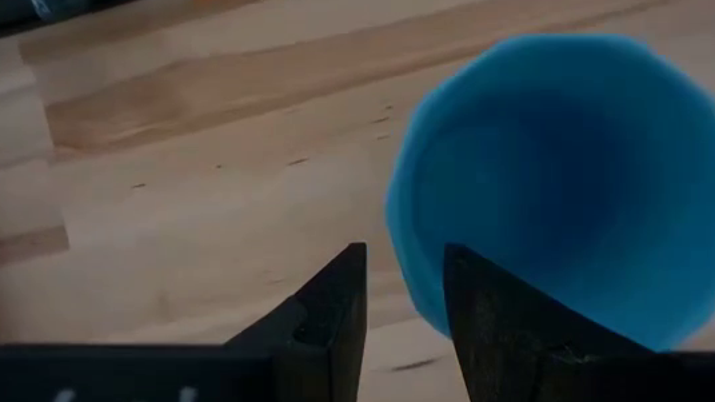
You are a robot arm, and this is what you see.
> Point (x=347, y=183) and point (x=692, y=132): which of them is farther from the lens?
Point (x=347, y=183).
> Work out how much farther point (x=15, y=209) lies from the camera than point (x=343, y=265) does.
Approximately 13 cm.
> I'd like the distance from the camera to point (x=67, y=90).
Approximately 21 cm.
